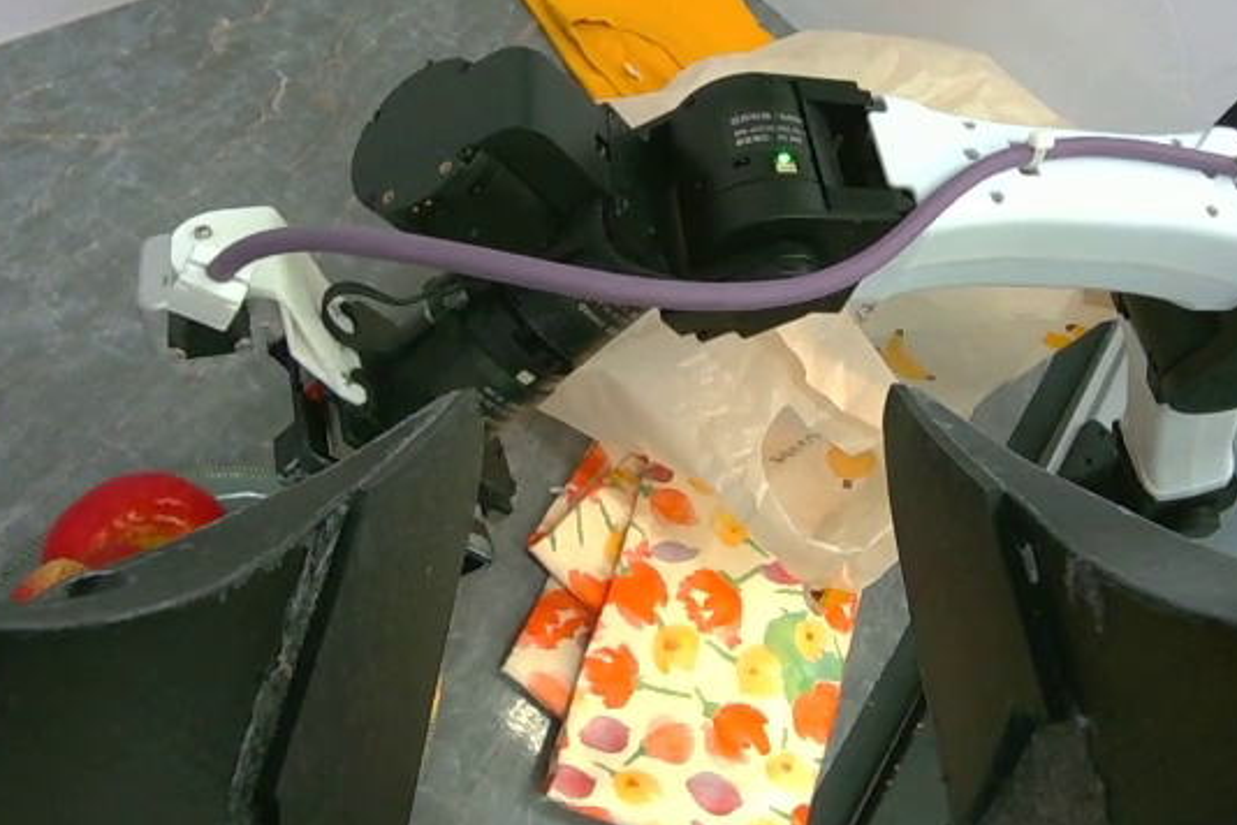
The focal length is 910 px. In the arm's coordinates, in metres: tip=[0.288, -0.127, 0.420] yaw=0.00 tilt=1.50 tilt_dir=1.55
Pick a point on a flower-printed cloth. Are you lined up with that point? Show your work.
Flower-printed cloth: at (705, 675)
Spot straight below the gripper: (416, 763)
Error right in the image ~ 0.154 m
Error up in the image ~ 0.054 m
Image right, in the arm's axes = (cos(yaw), sin(yaw)) = (cos(0.00), sin(0.00)) = (1.000, 0.000)
Image up, in the arm's axes = (-sin(yaw), cos(yaw)) = (0.000, 1.000)
Move = error right * image right + error up * image up = 0.154 * (1.000, 0.000) + 0.054 * (0.000, 1.000) = (0.154, 0.054) m
Target = tip + move = (0.288, -0.127) + (0.154, 0.054) = (0.442, -0.073) m
Length of the move = sqrt(0.154**2 + 0.054**2) = 0.163 m
Lined up (within 0.02 m)? 0.163 >= 0.02, so no
